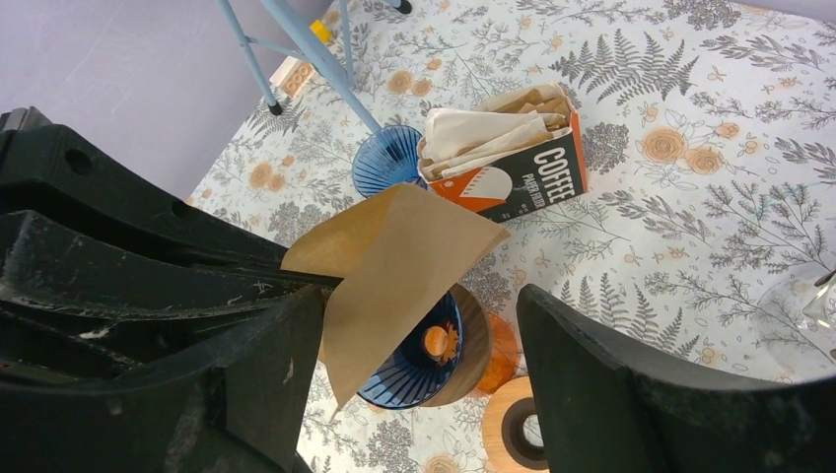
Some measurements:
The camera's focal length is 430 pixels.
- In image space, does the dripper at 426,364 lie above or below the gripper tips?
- below
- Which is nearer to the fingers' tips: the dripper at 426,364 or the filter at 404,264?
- the filter
